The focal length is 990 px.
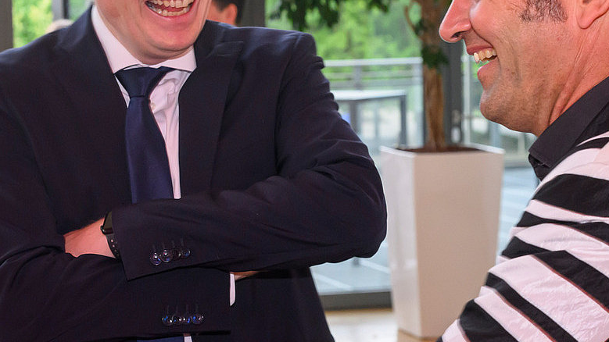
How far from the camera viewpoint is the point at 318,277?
6.25m

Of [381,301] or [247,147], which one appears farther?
[381,301]

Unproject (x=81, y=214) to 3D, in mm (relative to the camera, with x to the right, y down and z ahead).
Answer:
(-381, 75, 1675)

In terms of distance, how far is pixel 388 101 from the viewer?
6204 mm

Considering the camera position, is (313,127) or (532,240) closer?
(532,240)

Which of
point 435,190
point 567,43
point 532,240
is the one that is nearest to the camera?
point 532,240

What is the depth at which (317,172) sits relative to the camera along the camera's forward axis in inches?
67.7

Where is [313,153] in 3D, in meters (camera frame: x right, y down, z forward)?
(0.01, -0.03, 1.76)

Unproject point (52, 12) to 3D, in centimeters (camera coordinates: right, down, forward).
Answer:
(-148, -93, 569)

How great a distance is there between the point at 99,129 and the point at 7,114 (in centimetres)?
16

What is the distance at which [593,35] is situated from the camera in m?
1.23

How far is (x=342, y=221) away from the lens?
1692 millimetres

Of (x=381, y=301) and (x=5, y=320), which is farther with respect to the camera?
(x=381, y=301)

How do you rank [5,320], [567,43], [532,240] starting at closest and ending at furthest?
[532,240], [567,43], [5,320]

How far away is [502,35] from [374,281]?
5.05 metres

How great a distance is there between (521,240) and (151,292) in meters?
0.70

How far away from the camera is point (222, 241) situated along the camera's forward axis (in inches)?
62.0

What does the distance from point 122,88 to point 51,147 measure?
171 mm

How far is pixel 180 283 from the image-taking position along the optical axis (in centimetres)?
157

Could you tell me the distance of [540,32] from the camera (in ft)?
4.13

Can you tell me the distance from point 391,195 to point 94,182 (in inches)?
154

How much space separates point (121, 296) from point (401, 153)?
3.96 m

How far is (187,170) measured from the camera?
1690mm
